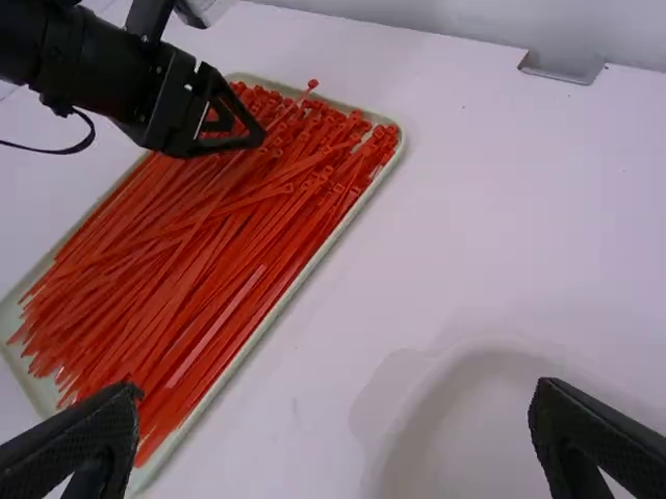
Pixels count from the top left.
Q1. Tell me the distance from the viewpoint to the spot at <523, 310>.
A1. Its depth is about 268 millimetres.

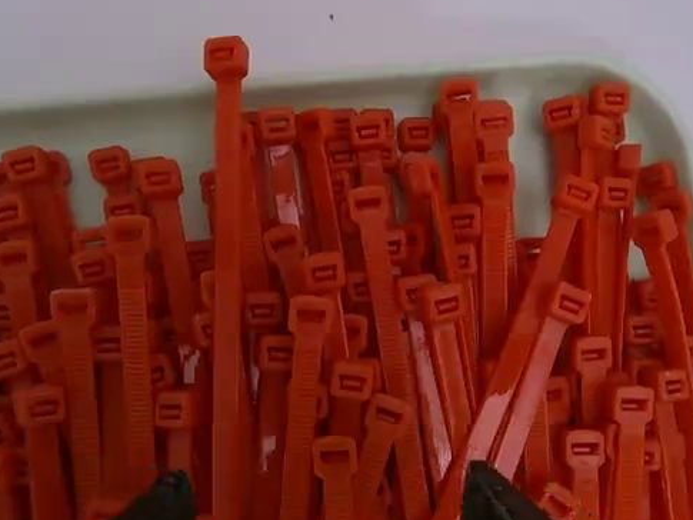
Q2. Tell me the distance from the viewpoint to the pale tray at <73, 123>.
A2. Its depth is about 138 millimetres.

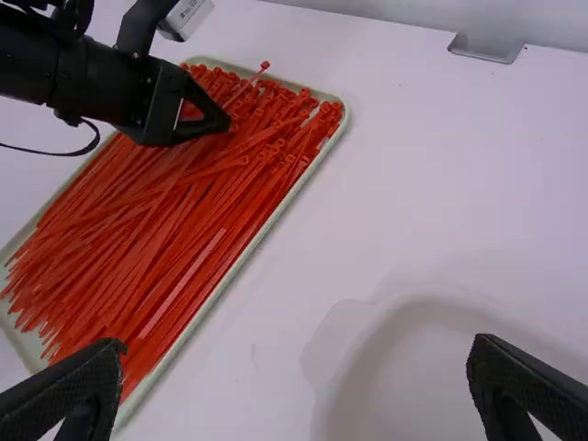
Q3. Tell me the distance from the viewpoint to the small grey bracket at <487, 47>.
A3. Its depth is about 365 millimetres.

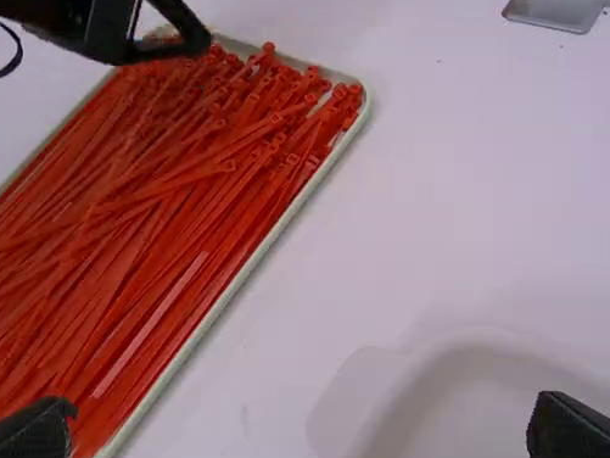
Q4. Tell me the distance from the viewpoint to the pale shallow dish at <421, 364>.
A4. Its depth is about 224 millimetres.

